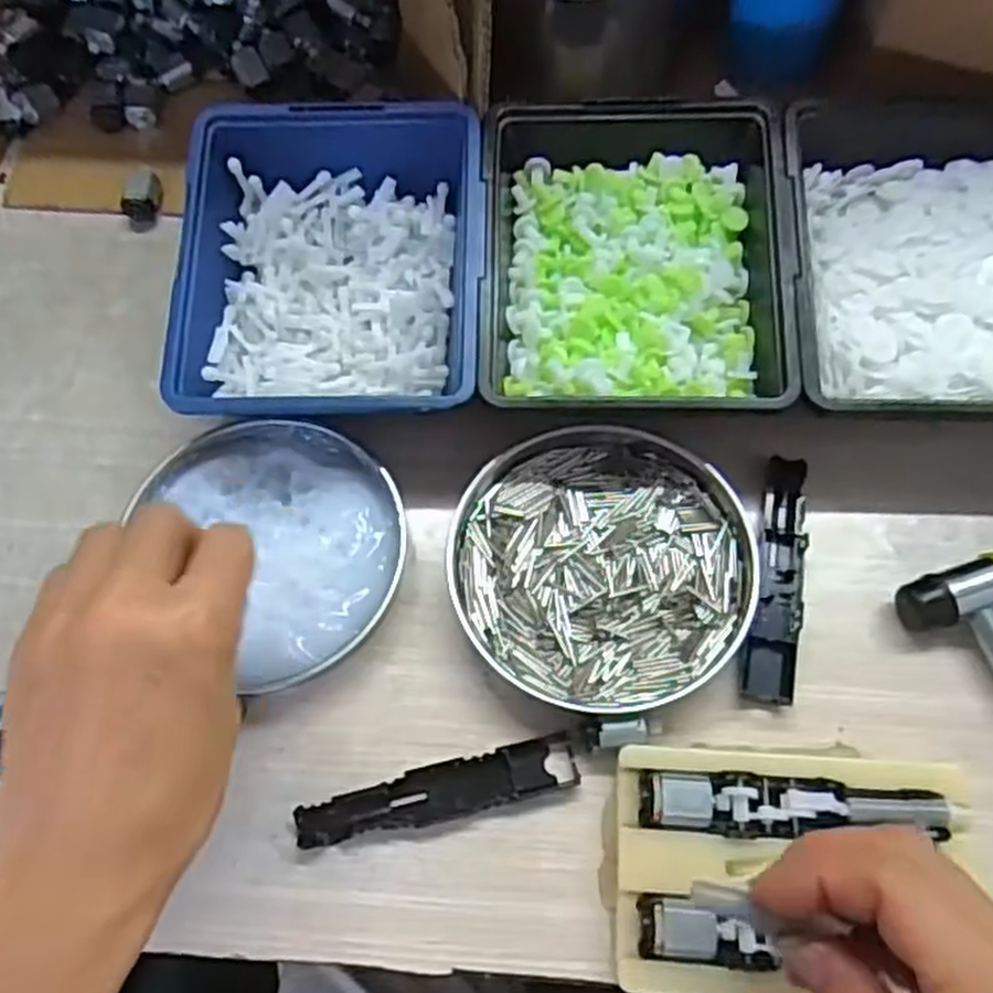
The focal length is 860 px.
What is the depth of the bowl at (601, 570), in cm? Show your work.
Opposite edges: (446, 570), (758, 570)
Physical size: about 14.4 cm
Apparent size = 758 - 446 = 312 px
Depth = focal length * physical size / apparent size = 860 * 14.4 / 312 = 39.7 cm
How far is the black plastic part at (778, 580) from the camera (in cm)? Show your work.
Opposite edges: (794, 460), (762, 703)
Physical size: about 11.4 cm
Apparent size = sqrt((794 - 762)^2 + (703 - 460)^2) = 245 px
Depth = focal length * physical size / apparent size = 860 * 11.4 / 245 = 40.0 cm
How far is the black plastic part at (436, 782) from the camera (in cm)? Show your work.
Opposite edges: (295, 829), (574, 758)
Physical size: about 12.3 cm
Apparent size = sqrt((574 - 295)^2 + (829 - 758)^2) = 288 px
Depth = focal length * physical size / apparent size = 860 * 12.3 / 288 = 36.7 cm
